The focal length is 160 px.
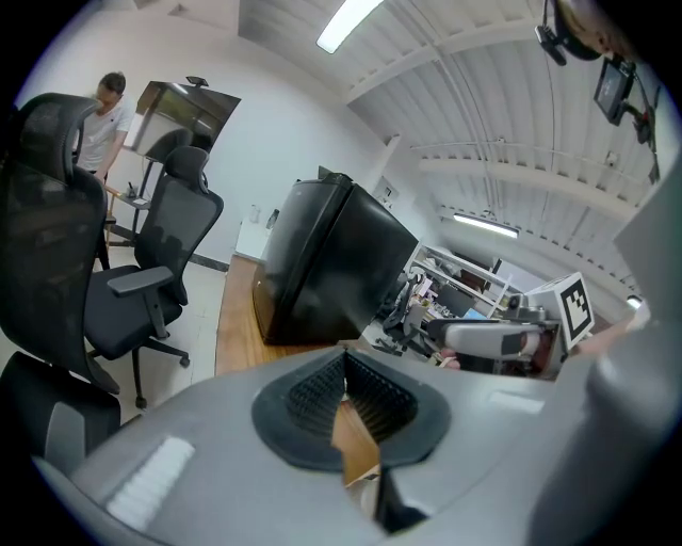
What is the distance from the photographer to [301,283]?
375 mm

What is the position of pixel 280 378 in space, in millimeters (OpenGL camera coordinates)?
(-28, -48, -62)

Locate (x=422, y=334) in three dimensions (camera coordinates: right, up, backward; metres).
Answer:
(0.842, -0.676, -1.554)

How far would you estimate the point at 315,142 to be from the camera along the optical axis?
5.438 feet

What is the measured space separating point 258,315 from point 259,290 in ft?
0.285

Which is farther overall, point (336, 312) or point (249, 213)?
point (249, 213)

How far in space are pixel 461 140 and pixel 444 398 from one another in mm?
2662

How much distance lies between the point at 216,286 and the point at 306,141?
1.958 metres

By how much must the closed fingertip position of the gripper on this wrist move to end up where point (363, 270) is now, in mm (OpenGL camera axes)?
(51, 56, -350)

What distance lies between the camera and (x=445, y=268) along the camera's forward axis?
3797 millimetres

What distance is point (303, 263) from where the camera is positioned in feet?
1.179

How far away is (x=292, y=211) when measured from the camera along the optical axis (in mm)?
468

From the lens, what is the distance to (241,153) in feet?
4.377

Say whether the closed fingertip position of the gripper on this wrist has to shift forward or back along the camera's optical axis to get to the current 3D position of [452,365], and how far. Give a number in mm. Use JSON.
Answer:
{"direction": "forward", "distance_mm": 47}

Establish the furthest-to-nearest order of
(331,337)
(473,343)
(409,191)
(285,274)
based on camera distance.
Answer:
1. (409,191)
2. (331,337)
3. (285,274)
4. (473,343)

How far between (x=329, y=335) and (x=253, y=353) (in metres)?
0.252

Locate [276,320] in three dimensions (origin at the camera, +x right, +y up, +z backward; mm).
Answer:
(-172, -127, -387)

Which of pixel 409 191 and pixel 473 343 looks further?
pixel 409 191

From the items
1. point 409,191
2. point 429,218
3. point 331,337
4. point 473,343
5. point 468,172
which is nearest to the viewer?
point 473,343

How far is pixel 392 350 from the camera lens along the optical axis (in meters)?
1.839

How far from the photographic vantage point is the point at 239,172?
4.636 ft

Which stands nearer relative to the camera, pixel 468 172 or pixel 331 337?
pixel 331 337

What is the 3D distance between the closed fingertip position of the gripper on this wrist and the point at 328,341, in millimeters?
479

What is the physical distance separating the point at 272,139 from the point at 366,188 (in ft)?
4.601

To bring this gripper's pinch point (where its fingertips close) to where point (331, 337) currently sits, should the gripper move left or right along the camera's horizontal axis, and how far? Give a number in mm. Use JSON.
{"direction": "left", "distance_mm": 48}

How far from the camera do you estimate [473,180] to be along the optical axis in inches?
77.61

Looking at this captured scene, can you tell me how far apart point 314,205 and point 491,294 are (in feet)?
17.324
